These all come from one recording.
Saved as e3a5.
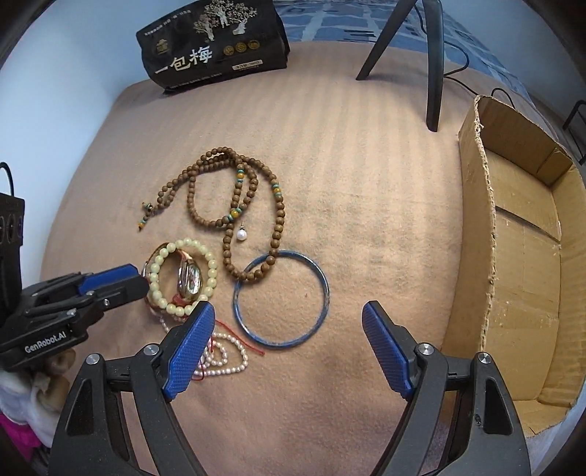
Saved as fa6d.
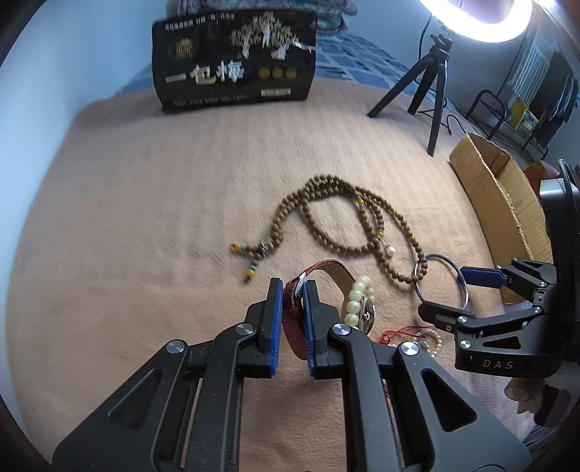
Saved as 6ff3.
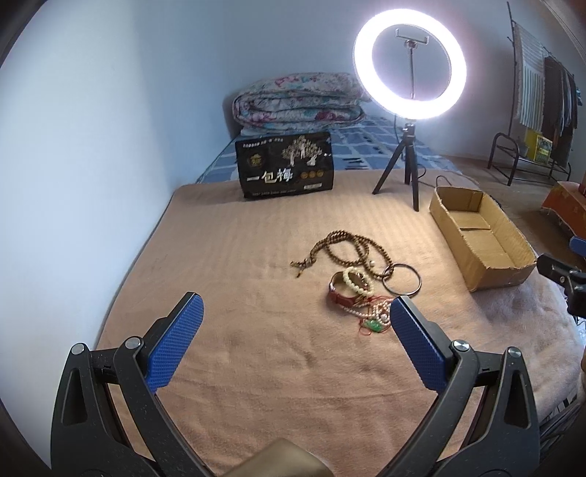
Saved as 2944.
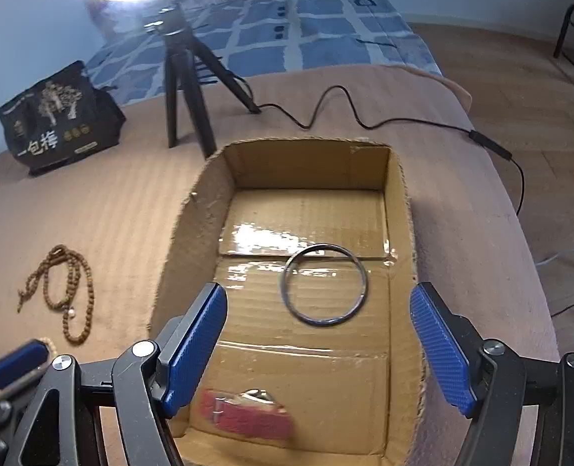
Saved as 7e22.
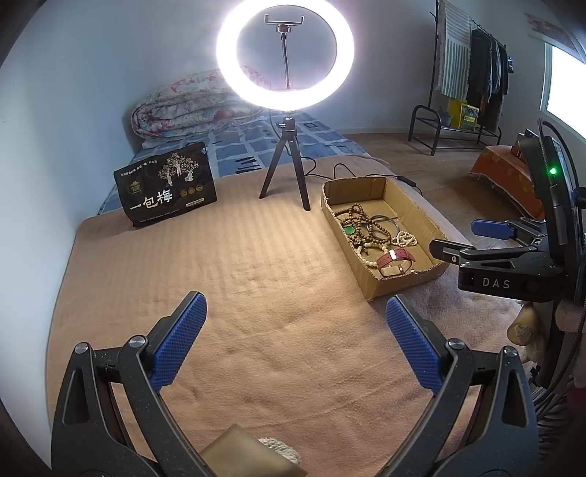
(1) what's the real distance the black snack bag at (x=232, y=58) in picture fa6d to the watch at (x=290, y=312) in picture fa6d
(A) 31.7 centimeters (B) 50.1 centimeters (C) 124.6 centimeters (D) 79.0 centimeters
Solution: A
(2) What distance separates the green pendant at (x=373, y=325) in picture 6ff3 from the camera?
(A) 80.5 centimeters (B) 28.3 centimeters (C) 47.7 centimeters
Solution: B
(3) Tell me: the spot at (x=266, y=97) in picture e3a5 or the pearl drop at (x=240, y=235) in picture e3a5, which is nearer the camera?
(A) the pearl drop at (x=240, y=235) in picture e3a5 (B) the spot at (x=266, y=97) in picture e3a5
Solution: A
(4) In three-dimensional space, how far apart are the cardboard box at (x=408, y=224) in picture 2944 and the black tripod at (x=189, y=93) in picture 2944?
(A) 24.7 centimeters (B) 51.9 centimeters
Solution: A
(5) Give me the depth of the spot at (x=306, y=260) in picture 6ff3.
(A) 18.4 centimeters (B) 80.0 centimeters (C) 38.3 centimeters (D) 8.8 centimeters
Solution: C
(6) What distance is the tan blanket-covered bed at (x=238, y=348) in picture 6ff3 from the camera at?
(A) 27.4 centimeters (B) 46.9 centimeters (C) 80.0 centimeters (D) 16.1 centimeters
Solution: A
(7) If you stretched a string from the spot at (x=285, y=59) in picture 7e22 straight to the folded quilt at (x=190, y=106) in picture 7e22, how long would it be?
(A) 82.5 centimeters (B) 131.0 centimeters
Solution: A
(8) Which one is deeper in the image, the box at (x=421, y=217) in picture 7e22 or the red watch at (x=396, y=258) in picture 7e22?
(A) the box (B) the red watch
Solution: A
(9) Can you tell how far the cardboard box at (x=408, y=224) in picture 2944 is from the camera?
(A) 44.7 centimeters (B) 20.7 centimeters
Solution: B
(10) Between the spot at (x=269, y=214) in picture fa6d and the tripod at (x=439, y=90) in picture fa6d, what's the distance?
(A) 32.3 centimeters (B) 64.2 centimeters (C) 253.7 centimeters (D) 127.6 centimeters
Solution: A
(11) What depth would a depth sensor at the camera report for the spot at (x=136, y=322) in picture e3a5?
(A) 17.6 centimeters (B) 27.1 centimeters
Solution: A
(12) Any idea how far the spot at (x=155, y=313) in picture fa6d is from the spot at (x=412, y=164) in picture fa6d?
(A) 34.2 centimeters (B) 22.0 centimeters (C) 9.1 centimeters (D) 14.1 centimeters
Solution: A
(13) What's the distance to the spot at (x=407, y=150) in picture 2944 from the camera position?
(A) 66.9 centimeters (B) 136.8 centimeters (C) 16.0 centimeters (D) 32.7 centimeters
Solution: D
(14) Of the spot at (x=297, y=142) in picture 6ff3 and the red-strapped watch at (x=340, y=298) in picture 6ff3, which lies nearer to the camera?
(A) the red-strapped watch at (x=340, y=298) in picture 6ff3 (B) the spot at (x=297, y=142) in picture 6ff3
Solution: A
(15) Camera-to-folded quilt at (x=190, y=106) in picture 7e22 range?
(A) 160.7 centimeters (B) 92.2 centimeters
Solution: B
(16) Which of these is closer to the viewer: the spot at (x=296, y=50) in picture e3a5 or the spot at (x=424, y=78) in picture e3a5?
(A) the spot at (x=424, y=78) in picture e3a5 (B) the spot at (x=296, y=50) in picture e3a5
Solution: A
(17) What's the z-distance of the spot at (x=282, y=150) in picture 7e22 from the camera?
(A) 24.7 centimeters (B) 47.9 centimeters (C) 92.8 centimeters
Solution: B
